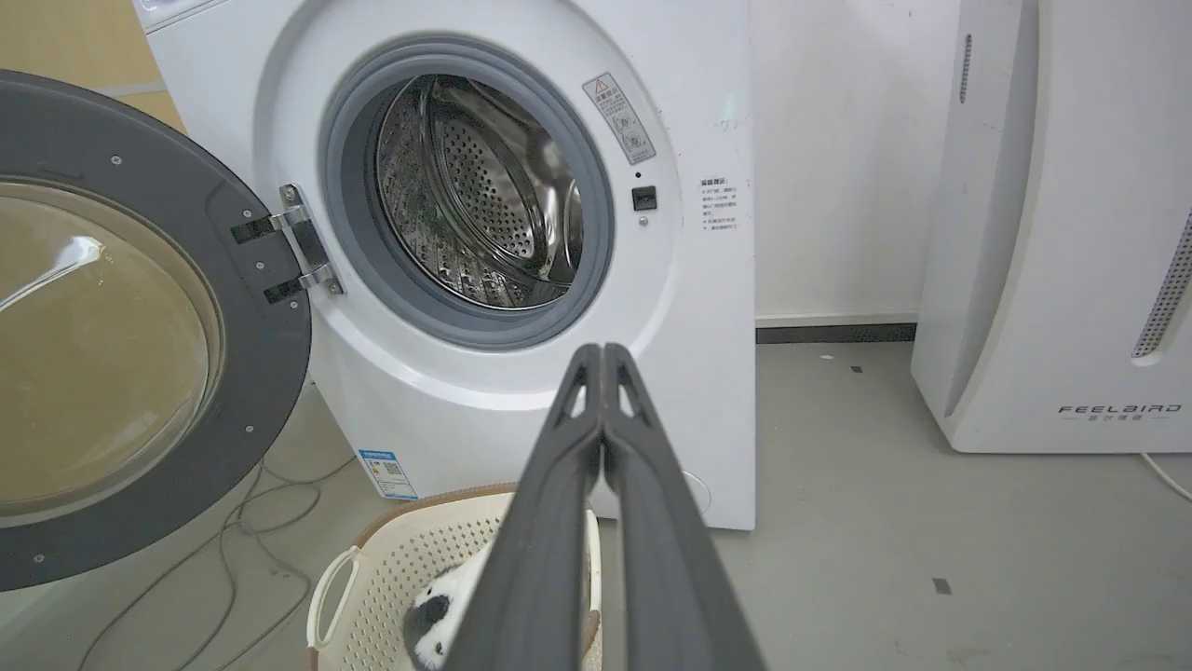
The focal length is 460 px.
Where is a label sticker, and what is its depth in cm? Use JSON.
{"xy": [602, 89], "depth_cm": 39.4}
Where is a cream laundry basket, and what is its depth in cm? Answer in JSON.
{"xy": [436, 529], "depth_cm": 60.0}
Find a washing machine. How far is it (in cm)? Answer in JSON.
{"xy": [444, 203], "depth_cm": 72.0}
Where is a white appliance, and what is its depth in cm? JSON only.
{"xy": [1053, 341], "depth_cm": 54.1}
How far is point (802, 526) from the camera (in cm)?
63.4
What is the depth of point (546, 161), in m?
0.818
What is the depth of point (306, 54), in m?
0.443
